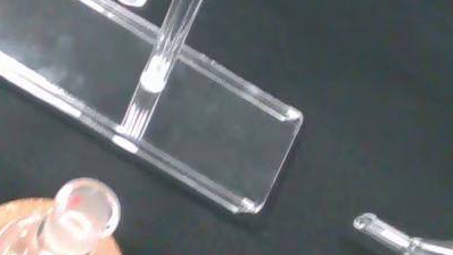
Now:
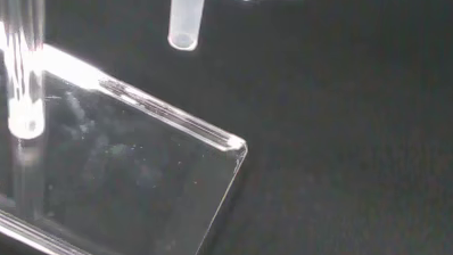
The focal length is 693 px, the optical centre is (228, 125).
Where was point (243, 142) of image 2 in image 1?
[299, 114]
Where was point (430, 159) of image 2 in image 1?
[426, 143]
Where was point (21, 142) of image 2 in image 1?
[143, 95]
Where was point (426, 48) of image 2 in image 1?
[419, 67]
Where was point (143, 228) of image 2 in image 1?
[233, 163]
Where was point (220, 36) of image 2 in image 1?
[274, 40]
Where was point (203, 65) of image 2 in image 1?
[264, 58]
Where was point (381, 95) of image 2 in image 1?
[390, 95]
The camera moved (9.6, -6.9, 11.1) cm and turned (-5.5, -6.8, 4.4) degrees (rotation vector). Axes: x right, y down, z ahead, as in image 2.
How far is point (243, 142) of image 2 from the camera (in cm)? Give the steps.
In image 1: (299, 114)
Lens distortion: small
With the camera's turn undone = (299, 114) rotated by (5.5, 6.8, -4.4) degrees = (381, 37)
Parallax in x = 381 - 243 = 138 px
Pixels from centre = 381 - 228 = 153 px
Depth = (focal length · move right - pixels from centre · move ahead) / parallax = (693 · 9.6 - 153 · 11.1) / 138 = (6652.8 - 1698.3) / 138 = 4954.5 / 138 = 35.9 cm
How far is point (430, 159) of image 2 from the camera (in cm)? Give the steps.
In image 1: (426, 143)
Lens distortion: small
With the camera's turn undone = (426, 143) rotated by (5.5, 6.8, -4.4) degrees = (518, 56)
Parallax in y = 56 - 159 = -103 px
Pixels from centre = 56 - 125 = -69 px
Depth = (focal length · move down - pixels from centre · move ahead) / parallax = (693 · (-6.9) - (-69) · 11.1) / (-103) = (-4781.7 - (-765.9)) / (-103) = -4015.8 / (-103) = 39.0 cm
